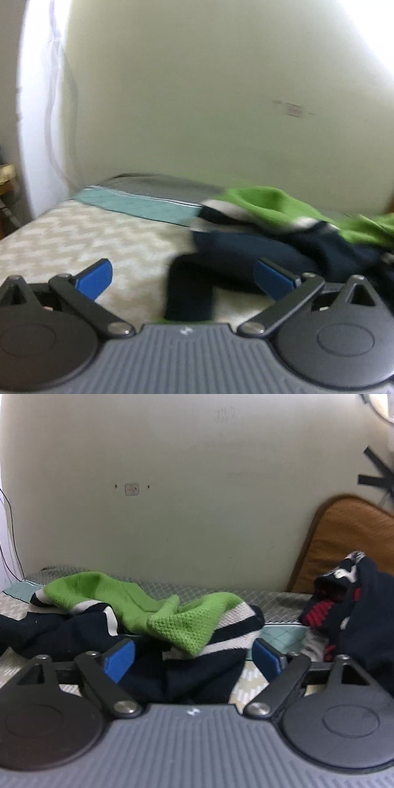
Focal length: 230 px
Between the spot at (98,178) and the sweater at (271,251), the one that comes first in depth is the sweater at (271,251).
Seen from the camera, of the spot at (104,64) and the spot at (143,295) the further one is the spot at (104,64).
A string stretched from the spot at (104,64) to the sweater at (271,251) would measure 55cm.
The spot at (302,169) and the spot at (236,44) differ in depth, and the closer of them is the spot at (236,44).
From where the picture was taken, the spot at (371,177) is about 43cm away.
